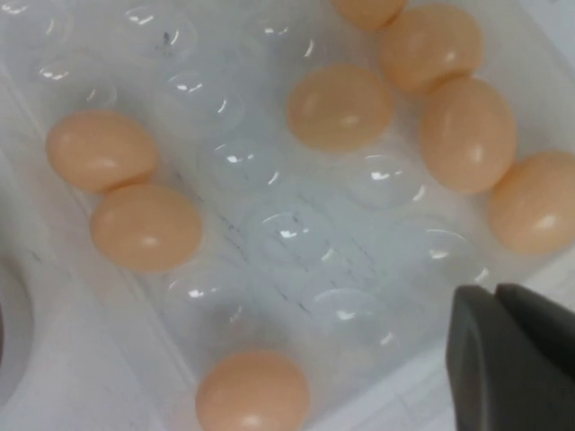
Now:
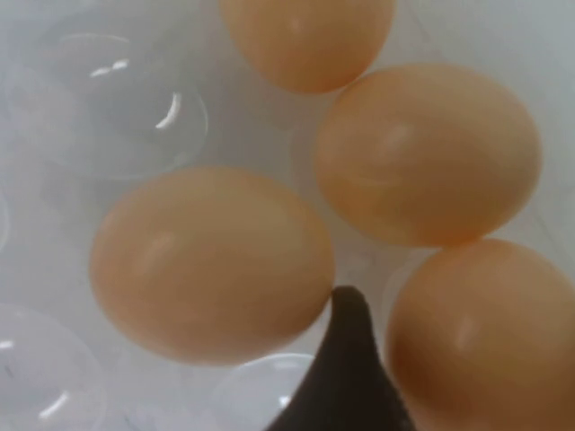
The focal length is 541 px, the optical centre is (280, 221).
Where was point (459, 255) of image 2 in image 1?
[456, 93]
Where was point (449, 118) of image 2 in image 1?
[444, 28]
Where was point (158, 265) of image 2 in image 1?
[316, 107]
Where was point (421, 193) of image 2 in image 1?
[434, 63]
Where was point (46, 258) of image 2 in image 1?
[258, 127]
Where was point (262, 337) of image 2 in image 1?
[364, 135]
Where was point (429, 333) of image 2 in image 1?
[440, 125]
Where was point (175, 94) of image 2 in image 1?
[311, 40]
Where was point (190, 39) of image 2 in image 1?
[317, 14]
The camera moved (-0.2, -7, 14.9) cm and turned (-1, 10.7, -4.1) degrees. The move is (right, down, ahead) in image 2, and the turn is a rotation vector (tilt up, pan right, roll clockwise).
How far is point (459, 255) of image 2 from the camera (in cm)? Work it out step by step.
Match in image 1: (456, 93)
Lens distortion: small
Corrected for the turn = (456, 93) rotated by (1, -10.7, 4.1) degrees = (359, 98)
Disparity in y = 98 - 255 = -157 px
Pixels from centre = 98 - 221 = -123 px
Depth = (focal length * move down - pixels from centre * move ahead) / disparity = (541 * (-7) - (-123) * 14.9) / (-157) = (-3787 - (-1832.7)) / (-157) = -1954.3 / (-157) = 12.4 cm
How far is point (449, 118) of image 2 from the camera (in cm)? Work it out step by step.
Match in image 1: (444, 28)
Lens distortion: small
Corrected for the turn = (444, 28) rotated by (1, -10.7, 4.1) degrees = (352, 34)
Disparity in x = 352 - 449 = -97 px
Pixels from centre = 352 - 280 = 72 px
Depth = (focal length * move right - pixels from centre * move ahead) / disparity = (541 * (-0.2) - 72 * 14.9) / (-97) = (-108.2 - 1072.8) / (-97) = -1181 / (-97) = 12.2 cm
